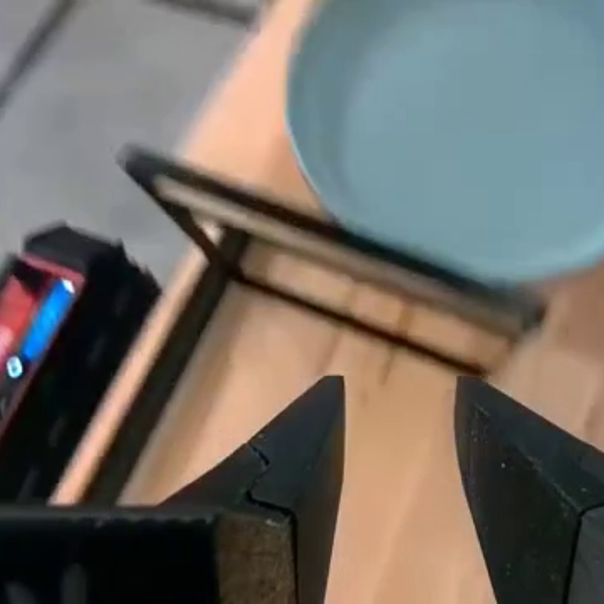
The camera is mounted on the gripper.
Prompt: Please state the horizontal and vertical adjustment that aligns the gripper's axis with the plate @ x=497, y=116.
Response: It's 6.1 cm to the right and 5.2 cm up in the gripper's frame.

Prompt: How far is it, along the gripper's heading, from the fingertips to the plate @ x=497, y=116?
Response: 19.9 cm in the pointing direction.

